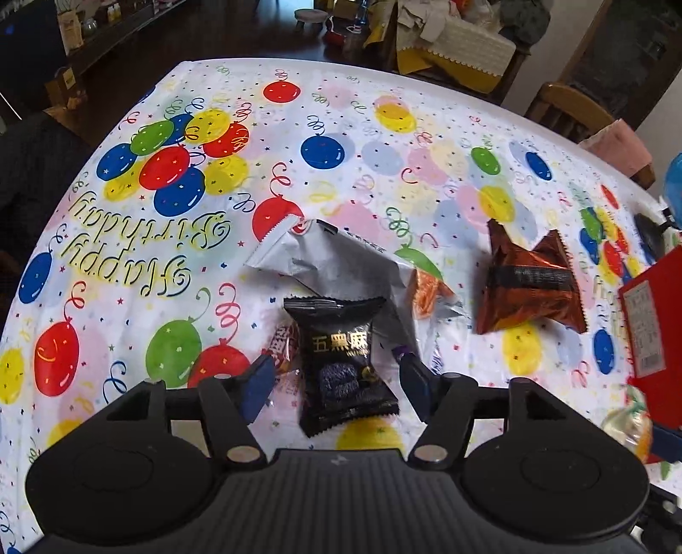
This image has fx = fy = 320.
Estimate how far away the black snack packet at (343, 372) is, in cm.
16.3
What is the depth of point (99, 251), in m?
0.188
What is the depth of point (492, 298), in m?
0.208
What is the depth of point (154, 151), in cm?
23.8
